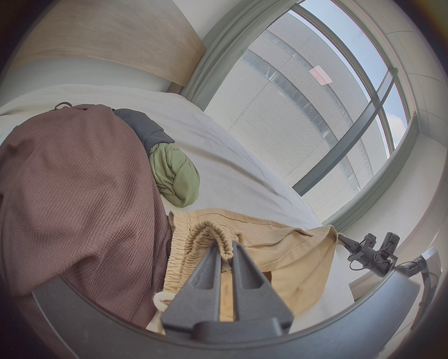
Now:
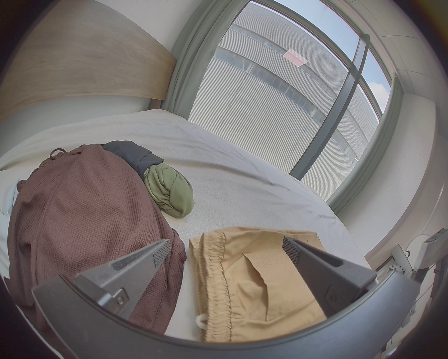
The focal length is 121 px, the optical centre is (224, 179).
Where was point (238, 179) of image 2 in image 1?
[245, 181]
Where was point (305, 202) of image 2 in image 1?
[304, 219]
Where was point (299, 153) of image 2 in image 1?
[305, 169]
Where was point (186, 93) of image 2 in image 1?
[208, 84]
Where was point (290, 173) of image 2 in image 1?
[293, 187]
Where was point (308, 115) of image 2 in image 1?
[320, 134]
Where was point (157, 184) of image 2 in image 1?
[163, 164]
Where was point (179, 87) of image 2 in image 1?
[202, 77]
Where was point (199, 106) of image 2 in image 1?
[218, 100]
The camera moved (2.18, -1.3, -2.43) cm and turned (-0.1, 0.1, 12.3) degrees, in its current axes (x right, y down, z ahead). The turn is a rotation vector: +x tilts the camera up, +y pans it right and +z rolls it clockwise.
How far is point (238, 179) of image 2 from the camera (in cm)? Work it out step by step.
In image 1: (245, 181)
Lens distortion: small
Corrected for the turn = (245, 181) rotated by (0.1, -0.1, -12.3) degrees = (245, 176)
Shift in x = 245 − 238 = 7 px, too small to triangulate
Depth ≈ 46.9 cm
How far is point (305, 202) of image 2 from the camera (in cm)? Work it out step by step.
In image 1: (304, 219)
Lens distortion: too large to triangulate
Depth ≈ 67.7 cm
